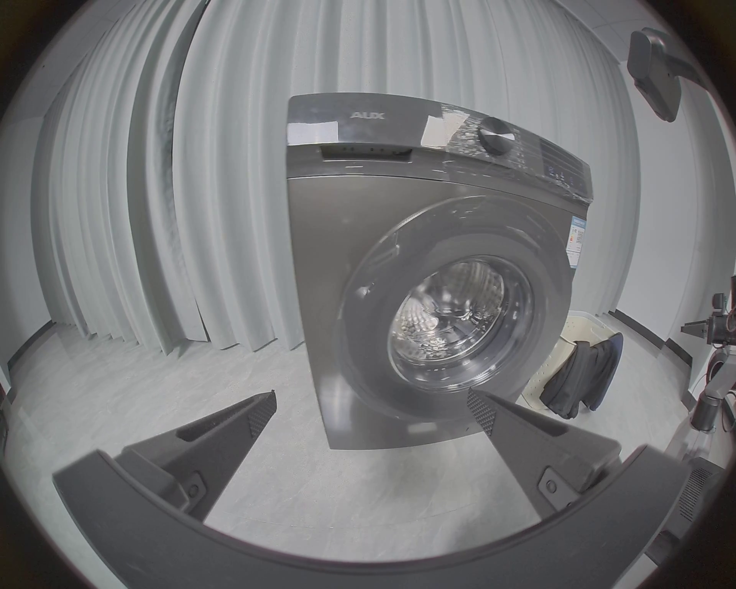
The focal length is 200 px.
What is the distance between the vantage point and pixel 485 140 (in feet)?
0.688

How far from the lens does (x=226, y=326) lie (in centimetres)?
91.5

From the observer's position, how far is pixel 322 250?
11.11 inches

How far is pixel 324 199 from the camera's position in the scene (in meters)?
0.252

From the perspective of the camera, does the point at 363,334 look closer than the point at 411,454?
Yes

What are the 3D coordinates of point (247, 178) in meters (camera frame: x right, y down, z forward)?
(-0.502, -0.484, 0.689)

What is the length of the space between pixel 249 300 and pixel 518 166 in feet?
3.411

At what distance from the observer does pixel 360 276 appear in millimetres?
271

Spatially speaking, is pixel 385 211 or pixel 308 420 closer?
pixel 385 211

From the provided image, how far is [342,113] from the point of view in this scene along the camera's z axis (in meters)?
0.202

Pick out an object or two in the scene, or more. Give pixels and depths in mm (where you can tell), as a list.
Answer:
- clothes (583,376)
- washing machine (430,261): 282 mm
- basket (577,330)

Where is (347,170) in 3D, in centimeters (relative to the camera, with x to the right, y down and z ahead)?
(-2.7, -16.3, 23.6)

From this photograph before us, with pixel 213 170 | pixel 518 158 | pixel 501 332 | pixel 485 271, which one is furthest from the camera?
pixel 213 170

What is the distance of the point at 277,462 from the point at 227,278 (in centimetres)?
76.1

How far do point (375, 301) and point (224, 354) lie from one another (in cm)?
104.0

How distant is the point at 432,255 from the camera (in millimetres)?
277

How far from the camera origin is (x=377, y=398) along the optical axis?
0.377 meters

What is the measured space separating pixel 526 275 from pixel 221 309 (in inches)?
46.65
